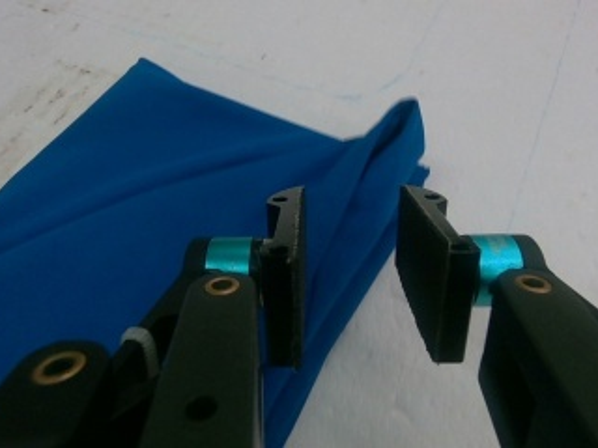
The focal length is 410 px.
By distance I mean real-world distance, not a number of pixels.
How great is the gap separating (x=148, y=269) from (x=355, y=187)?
88 mm

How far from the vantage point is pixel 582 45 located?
214 mm

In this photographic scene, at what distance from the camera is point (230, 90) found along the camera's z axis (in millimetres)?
215

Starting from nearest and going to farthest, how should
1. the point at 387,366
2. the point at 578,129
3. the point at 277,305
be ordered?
1. the point at 277,305
2. the point at 387,366
3. the point at 578,129

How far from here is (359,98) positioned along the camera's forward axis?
0.206 metres

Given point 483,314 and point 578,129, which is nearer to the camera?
point 483,314

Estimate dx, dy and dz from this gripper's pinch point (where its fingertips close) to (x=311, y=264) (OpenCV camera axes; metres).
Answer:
(-0.008, 0.008, 0.037)

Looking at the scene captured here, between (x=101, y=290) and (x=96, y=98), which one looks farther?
(x=96, y=98)

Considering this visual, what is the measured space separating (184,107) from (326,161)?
0.268 ft

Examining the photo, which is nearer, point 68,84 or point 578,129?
point 578,129

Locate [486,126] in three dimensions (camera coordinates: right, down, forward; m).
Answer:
(0.090, -0.047, 0.191)

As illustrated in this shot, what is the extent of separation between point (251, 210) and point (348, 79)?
95 millimetres

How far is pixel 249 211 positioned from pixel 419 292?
93 mm

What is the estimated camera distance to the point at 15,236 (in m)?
0.171

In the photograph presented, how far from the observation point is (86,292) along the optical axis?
155 millimetres

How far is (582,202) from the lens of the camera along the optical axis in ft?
0.546

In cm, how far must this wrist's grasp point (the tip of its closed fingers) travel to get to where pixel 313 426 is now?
6.5

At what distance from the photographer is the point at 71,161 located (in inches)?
7.56

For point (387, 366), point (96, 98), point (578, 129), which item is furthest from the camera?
point (96, 98)

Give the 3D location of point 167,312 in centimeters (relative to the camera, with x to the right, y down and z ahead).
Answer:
(-2.2, 1.5, 7.0)

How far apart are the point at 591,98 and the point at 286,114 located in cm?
15.1

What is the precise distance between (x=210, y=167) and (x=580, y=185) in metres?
0.162

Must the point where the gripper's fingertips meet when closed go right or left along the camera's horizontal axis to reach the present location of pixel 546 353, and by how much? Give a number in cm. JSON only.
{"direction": "right", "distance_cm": 2.2}

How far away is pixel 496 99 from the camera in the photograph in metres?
0.199

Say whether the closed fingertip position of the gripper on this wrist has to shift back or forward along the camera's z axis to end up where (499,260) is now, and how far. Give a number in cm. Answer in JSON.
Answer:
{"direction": "back", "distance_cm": 3.5}

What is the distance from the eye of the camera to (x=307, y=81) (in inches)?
8.45

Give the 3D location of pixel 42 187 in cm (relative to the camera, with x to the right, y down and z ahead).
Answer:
(-11.6, -1.6, 18.6)
